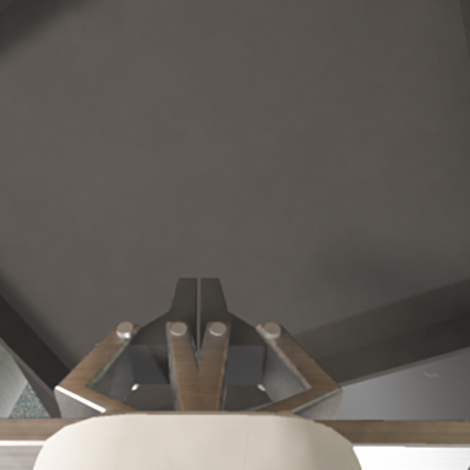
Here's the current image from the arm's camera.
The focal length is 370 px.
| sideways alignment to the tray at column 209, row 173 | 0.6 cm right |
| sideways alignment to the surface at column 454, row 373 | 17.3 cm right |
| sideways alignment to the surface at column 285, row 154 | 4.3 cm right |
| gripper advance to level with the tray | 7.7 cm |
| lens-to-surface at column 454, row 373 distance | 25.0 cm |
| depth to the surface at column 285, row 154 | 18.4 cm |
